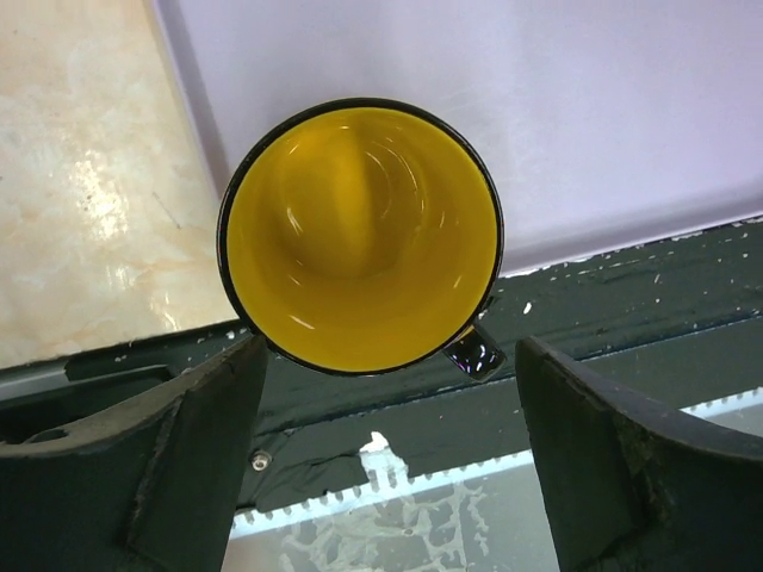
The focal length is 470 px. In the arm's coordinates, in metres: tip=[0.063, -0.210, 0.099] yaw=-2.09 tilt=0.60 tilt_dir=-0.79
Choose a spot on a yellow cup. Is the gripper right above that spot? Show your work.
Yellow cup: pixel (361, 225)
Where the gripper would land: (371, 300)
Gap right in the image ≈ -0.001 m
Gap up in the image ≈ 0.028 m
Image right, in the arm's axes = (cos(yaw), sin(yaw)) = (cos(-2.09), sin(-2.09)) = (-0.496, -0.868)
Image up, in the arm's axes = (-sin(yaw), cos(yaw)) = (0.868, -0.496)
Move = gap right * image right + gap up * image up = -0.001 * (-0.496, -0.868) + 0.028 * (0.868, -0.496) = (0.025, -0.013) m
Target = tip + move = (0.063, -0.210) + (0.025, -0.013) = (0.088, -0.223) m
Distance to move = sqrt(0.025^2 + (-0.013)^2) = 0.028 m
Lined up (within 0.02 m)? 0.028 >= 0.02, so no
